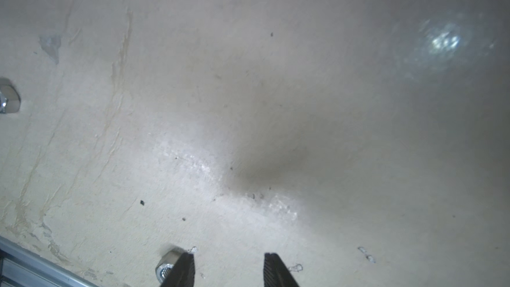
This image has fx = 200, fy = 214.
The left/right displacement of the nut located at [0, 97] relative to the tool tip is 17 centimeters left.
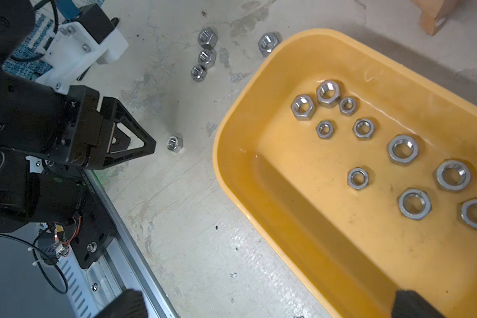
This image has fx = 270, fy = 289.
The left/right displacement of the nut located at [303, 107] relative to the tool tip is 4 centimeters right.
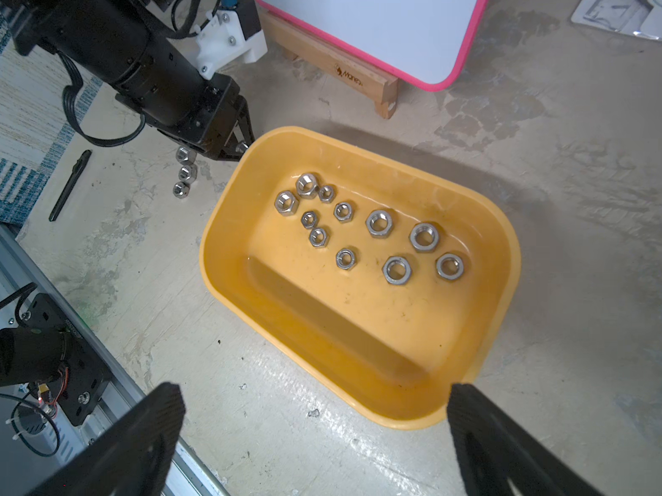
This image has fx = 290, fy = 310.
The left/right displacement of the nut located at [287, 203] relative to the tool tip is 3 centimeters left.
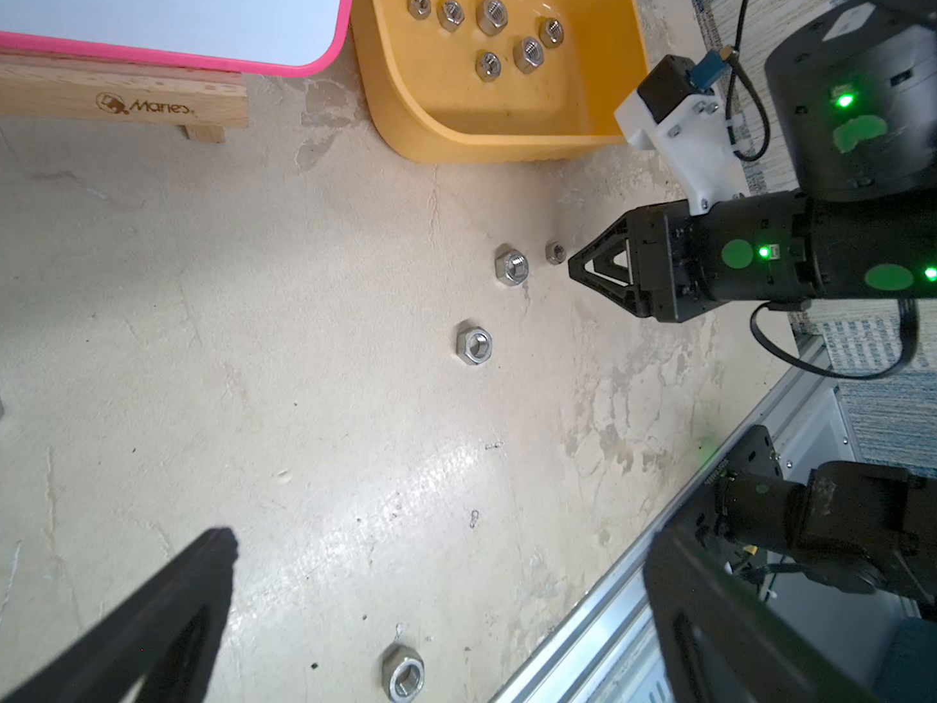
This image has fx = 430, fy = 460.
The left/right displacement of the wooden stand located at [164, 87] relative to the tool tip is 12 centimeters left.
